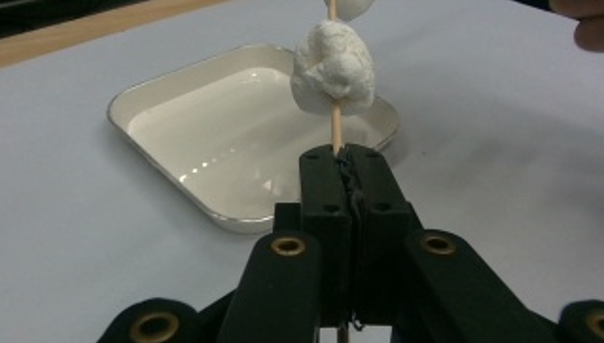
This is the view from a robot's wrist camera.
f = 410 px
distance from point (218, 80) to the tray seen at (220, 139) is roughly 71 mm
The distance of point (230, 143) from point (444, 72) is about 205 mm.
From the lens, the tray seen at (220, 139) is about 271 mm away.
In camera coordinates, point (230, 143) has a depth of 269 mm.
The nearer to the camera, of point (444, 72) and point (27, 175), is point (27, 175).
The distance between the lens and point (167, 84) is 292 mm.
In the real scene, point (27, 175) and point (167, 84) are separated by 106 mm, point to point.
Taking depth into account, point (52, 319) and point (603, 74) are 461 mm apart.
